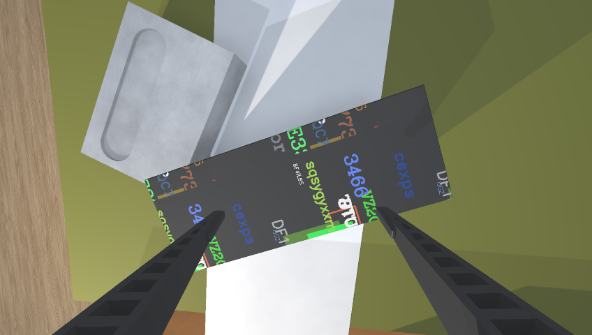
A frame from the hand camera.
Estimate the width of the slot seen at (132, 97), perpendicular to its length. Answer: 40 mm
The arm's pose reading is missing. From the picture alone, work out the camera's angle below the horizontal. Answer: 80 deg
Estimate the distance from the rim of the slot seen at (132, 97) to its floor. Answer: 5 mm
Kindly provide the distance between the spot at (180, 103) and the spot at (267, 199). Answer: 167 mm
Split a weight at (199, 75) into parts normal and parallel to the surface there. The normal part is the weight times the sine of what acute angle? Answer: 90 deg
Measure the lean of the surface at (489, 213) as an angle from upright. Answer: 90 deg
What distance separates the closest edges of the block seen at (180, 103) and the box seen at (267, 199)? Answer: 5 mm
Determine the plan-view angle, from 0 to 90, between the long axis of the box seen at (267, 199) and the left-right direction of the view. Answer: 19 deg
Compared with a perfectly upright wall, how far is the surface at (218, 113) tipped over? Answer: 0 deg
